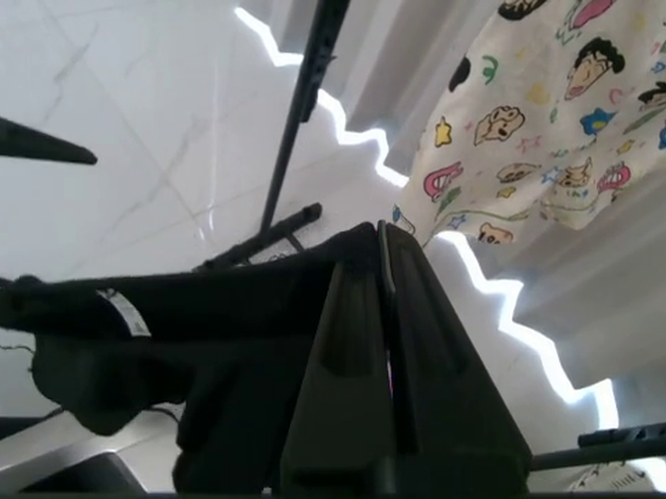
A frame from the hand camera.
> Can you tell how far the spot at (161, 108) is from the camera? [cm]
Close to 128.4 cm.
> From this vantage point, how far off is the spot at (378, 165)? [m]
I'd say 1.361 m.
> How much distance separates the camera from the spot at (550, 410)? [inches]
Its depth is about 45.4 in.
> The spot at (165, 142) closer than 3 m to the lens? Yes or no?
yes
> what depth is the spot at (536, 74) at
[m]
The spot at (536, 74) sits about 0.386 m away.
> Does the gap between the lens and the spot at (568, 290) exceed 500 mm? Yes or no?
yes
